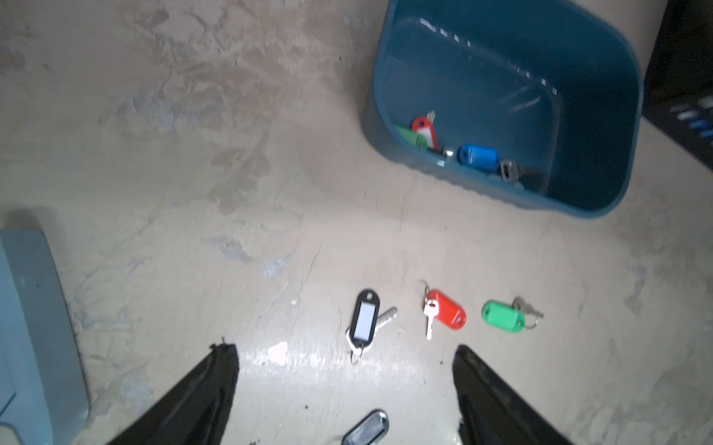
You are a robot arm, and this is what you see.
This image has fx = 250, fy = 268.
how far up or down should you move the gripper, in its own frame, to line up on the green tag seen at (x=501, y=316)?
Go 115 mm down.

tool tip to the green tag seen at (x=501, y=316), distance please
Distance is 233 mm.

